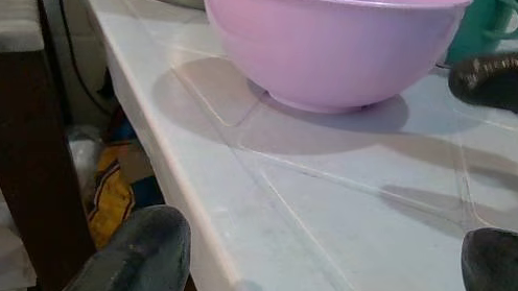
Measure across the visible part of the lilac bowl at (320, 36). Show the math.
Physical size ≈ 12.0 cm
Edges: (218, 36), (453, 36)
Size in pixels = 453 - 218 = 235 px
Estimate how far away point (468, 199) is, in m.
0.182
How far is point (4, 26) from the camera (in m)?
0.301
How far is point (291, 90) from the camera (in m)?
0.222
